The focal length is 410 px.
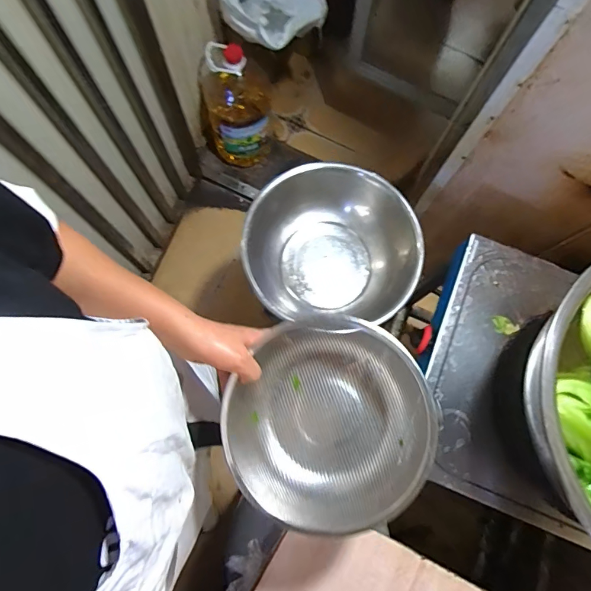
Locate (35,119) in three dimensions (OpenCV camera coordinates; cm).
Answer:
(-45.1, -30.5, 71.7)

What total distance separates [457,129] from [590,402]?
1.623 feet

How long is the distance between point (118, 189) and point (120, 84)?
0.242 meters

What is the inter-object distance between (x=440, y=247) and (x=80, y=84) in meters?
0.861

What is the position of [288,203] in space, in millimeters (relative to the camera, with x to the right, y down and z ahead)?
(-15, -189, 851)

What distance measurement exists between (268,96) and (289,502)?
1303mm

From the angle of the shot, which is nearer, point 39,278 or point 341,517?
point 39,278

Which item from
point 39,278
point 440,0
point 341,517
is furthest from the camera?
point 440,0

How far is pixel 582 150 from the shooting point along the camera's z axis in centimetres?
66.5

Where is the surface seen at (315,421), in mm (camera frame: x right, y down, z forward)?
(25, 156, 511)

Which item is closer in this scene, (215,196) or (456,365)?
(456,365)

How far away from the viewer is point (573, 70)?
1.845 feet

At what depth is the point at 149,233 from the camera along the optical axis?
3.964 feet

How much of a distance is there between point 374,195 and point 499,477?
54.6 cm

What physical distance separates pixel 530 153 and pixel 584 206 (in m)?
0.161

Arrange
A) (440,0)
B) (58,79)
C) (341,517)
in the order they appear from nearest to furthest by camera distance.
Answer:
(341,517), (58,79), (440,0)

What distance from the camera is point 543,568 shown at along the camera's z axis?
41.67 inches

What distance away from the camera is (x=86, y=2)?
0.817m

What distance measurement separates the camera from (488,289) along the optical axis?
2.399 ft

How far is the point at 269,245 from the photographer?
931 millimetres

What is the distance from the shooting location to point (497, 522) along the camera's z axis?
1238 mm

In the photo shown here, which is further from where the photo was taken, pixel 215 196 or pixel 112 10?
pixel 215 196

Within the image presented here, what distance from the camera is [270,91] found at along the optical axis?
4.594ft
